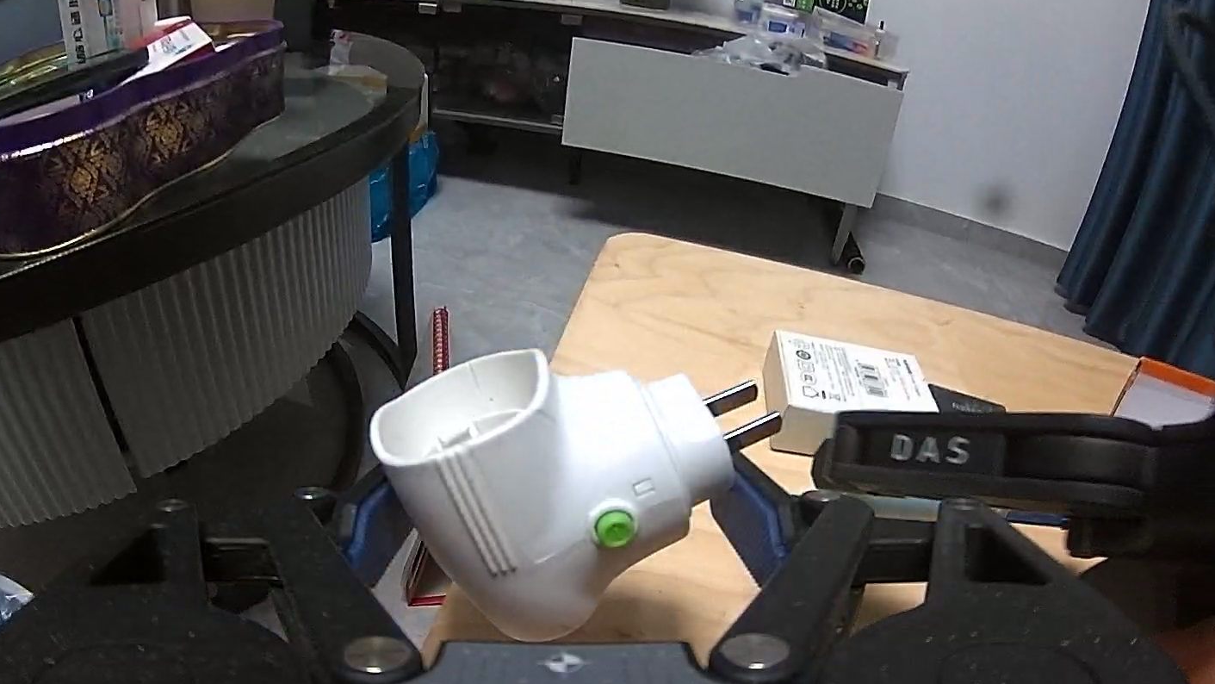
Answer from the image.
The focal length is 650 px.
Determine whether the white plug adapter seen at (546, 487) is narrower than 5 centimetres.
no
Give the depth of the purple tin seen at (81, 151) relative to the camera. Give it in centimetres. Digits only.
23.6
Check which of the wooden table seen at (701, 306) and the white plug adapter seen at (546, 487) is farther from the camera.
wooden table
